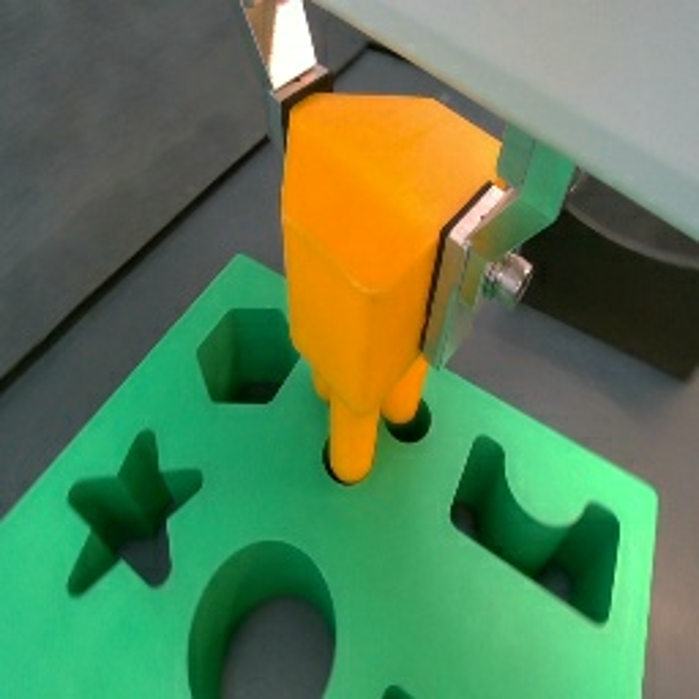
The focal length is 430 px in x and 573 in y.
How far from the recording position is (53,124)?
293 millimetres

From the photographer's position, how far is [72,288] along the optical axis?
0.294 meters

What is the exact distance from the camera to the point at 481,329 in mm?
291

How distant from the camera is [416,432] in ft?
0.709

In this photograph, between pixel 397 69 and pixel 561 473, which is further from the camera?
pixel 397 69

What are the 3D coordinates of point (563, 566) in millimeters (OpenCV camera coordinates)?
(110, 79, 209)

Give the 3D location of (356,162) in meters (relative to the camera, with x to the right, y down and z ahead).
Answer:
(0.004, -0.041, 0.122)

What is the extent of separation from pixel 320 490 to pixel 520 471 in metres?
0.086

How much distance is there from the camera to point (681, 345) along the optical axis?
257 mm

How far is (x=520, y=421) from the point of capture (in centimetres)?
19.6

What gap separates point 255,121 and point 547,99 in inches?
15.51

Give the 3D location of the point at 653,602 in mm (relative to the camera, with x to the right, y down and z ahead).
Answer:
(150, 90, 203)

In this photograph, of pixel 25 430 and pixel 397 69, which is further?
pixel 397 69

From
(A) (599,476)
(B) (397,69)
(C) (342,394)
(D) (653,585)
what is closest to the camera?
(C) (342,394)

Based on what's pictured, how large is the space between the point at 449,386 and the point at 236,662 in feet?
0.447

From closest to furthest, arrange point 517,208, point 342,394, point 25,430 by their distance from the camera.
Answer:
point 517,208 → point 342,394 → point 25,430

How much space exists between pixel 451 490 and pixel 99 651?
0.139m

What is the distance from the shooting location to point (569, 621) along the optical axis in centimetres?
15.3

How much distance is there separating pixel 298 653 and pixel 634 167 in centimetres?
18.9

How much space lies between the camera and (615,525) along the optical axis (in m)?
0.174

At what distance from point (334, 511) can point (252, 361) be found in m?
0.106

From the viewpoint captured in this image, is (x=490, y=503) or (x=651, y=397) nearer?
(x=490, y=503)

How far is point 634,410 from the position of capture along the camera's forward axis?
0.258 m
